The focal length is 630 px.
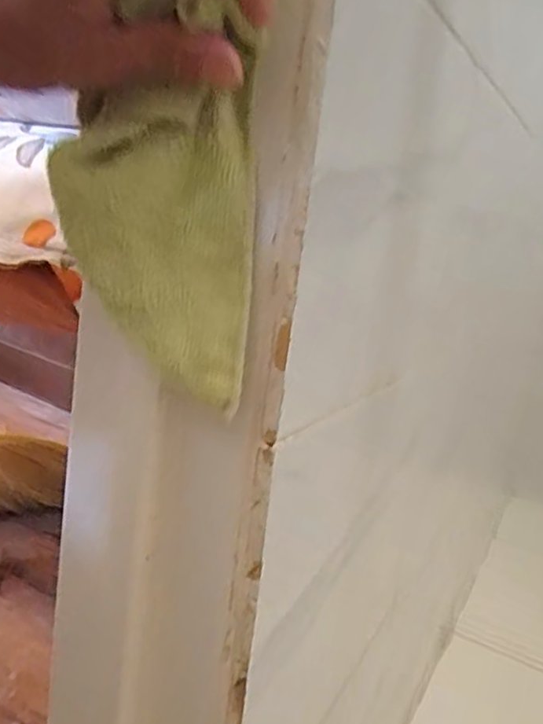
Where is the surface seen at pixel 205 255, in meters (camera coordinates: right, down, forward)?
(-0.026, -0.042, 0.241)

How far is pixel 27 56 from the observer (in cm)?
20.6

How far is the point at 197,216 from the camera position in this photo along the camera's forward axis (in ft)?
0.783

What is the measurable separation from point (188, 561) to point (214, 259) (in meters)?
0.132

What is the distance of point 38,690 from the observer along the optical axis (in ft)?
1.959

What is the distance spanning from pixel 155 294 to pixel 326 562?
179 mm

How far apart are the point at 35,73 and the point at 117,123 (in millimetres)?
32

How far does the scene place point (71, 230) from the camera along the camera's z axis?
0.777 feet

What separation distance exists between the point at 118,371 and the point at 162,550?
3.23 inches

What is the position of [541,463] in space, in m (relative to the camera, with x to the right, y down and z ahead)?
(0.529, 0.195, 1.248)

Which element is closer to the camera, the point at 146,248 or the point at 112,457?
the point at 146,248

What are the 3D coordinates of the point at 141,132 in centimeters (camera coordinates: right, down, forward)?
(-4.8, -8.5, 22.5)

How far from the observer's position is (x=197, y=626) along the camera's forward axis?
0.920 feet

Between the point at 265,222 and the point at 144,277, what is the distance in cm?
5.2

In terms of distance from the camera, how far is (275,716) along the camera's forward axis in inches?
12.41

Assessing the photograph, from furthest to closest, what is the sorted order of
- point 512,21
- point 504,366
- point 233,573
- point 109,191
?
point 504,366 > point 512,21 > point 233,573 > point 109,191

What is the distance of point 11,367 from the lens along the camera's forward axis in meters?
1.424

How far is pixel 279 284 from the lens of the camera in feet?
0.785

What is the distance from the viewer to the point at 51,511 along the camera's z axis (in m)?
0.885

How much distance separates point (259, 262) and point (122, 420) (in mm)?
102

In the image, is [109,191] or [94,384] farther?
[94,384]

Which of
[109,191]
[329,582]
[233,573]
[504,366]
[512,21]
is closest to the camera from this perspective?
[109,191]

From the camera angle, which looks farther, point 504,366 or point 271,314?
point 504,366
